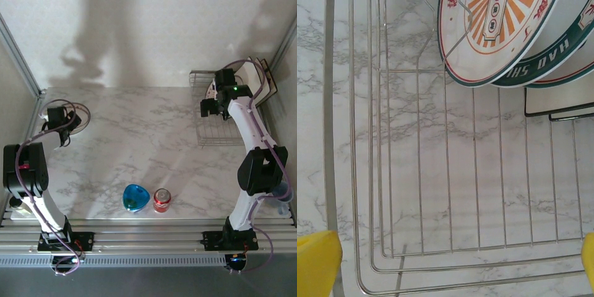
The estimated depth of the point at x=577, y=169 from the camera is 29.7 cm.
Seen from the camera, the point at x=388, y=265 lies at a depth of 27.1 cm.
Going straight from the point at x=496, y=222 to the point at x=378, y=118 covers 18.2 cm.
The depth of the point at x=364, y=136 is 28.0 cm.
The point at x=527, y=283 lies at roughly 28.2 cm from the camera.
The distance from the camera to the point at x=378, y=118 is 28.2 cm.
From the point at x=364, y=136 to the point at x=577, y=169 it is 26.1 cm.
